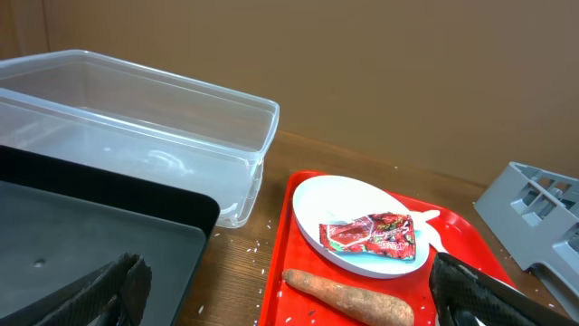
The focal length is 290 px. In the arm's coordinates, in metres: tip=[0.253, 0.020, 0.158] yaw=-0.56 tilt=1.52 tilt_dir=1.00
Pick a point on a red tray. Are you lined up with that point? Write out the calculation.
Red tray: at (277, 271)
Spot straight below the gripper: below the picture
Gap right in the picture ≈ 0.029 m
Gap up in the picture ≈ 0.138 m
Picture right, in the arm's axes = (cos(yaw), sin(yaw)) = (cos(-0.56), sin(-0.56)) = (0.847, -0.531)
Picture up, in the arm's axes = (-sin(yaw), cos(yaw)) = (0.531, 0.847)
Move = gap right * picture right + gap up * picture up = 0.029 * (0.847, -0.531) + 0.138 * (0.531, 0.847) = (0.098, 0.101) m
Goal = tip + move = (0.253, 0.020) + (0.098, 0.101) = (0.351, 0.121) m
Length of the move = sqrt(0.098^2 + 0.101^2) = 0.141 m
Lined up (within 0.02 m)? 0.141 >= 0.02, so no
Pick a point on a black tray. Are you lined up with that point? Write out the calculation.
Black tray: at (90, 244)
Spot straight below the gripper: below the picture
Gap right in the picture ≈ -0.150 m
Gap up in the picture ≈ 0.136 m
Picture right, in the arm's axes = (cos(yaw), sin(yaw)) = (cos(-0.56), sin(-0.56)) = (0.847, -0.531)
Picture up, in the arm's axes = (-sin(yaw), cos(yaw)) = (0.531, 0.847)
Move = gap right * picture right + gap up * picture up = -0.150 * (0.847, -0.531) + 0.136 * (0.531, 0.847) = (-0.055, 0.195) m
Goal = tip + move = (0.253, 0.020) + (-0.055, 0.195) = (0.198, 0.215) m
Length of the move = sqrt((-0.055)^2 + 0.195^2) = 0.203 m
Lined up (within 0.02 m)? 0.203 >= 0.02, so no
